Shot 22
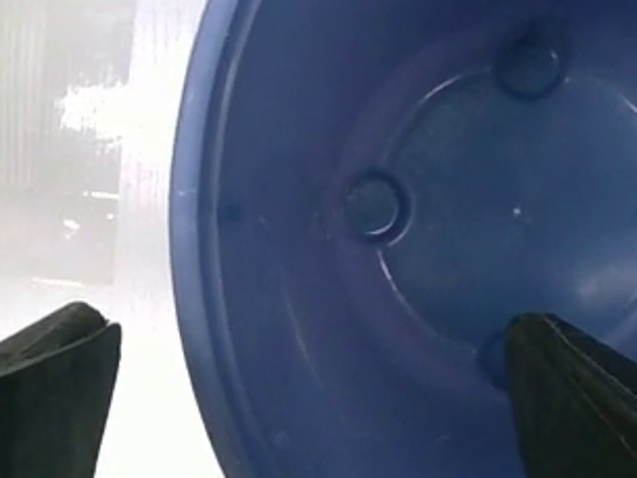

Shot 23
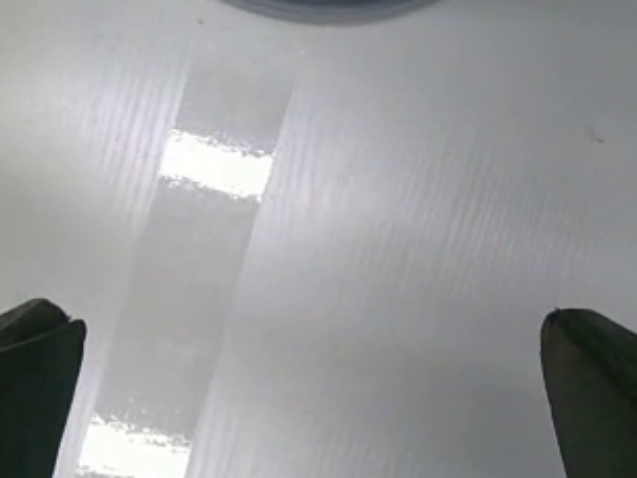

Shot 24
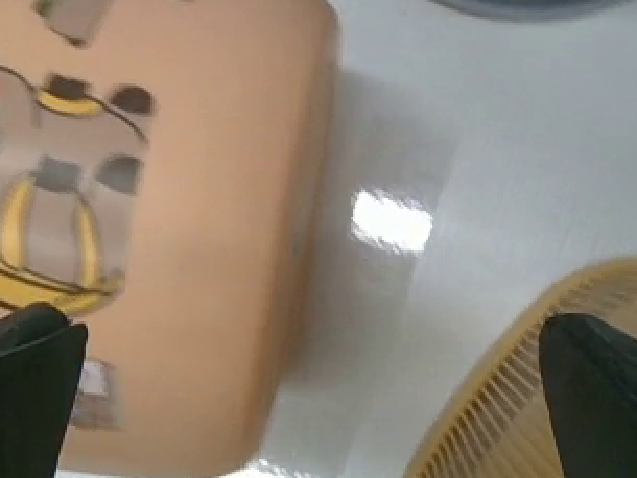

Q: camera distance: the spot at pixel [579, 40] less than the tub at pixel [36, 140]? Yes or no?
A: No.
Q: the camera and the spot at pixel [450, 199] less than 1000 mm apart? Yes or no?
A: Yes.
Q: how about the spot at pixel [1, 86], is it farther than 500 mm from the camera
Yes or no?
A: No.
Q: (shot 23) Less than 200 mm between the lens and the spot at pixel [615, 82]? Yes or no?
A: No.
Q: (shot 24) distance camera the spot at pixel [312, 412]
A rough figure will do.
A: 445 mm.
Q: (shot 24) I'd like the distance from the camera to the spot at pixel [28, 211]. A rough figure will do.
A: 233 mm.
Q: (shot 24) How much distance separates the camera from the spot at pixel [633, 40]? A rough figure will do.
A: 439 mm.
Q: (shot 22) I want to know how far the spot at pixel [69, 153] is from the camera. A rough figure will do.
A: 436 mm.
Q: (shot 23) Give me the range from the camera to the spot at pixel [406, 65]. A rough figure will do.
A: 374 mm.
